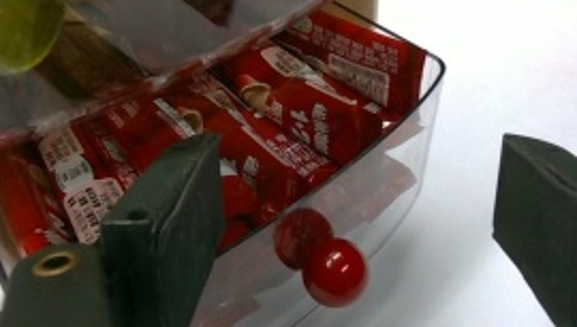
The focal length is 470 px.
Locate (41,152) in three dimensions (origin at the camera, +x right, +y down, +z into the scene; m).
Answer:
(-0.070, -0.003, 0.137)

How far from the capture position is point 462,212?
0.641ft

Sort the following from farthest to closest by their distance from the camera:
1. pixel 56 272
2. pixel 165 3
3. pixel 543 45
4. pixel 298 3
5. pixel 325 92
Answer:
1. pixel 543 45
2. pixel 325 92
3. pixel 298 3
4. pixel 165 3
5. pixel 56 272

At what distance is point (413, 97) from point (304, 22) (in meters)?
0.049

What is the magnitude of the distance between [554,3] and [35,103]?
0.319 m

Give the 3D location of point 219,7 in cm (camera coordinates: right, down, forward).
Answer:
(-1.4, -3.3, 9.7)

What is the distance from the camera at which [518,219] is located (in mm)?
85

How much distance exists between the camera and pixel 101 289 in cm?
6.1

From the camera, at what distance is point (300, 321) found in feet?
0.557

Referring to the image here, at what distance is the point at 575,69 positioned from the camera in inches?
9.80

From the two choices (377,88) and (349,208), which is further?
(377,88)

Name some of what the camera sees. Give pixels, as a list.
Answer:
- clear plastic drawer [411,127]

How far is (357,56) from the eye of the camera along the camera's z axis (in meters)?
0.148

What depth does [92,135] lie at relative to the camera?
0.142 m

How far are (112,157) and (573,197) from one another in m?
0.115

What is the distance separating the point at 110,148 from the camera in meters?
0.139

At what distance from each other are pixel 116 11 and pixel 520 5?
0.289 meters
